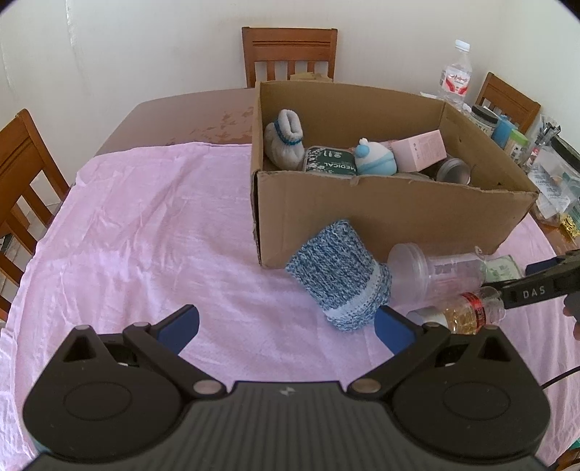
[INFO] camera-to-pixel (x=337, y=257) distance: 0.177 metres
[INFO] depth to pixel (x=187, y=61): 0.865 metres
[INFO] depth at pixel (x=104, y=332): 0.186 metres
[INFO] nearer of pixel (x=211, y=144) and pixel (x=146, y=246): pixel (x=146, y=246)
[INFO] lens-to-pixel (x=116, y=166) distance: 0.343 metres
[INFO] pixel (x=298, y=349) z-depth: 0.195 metres
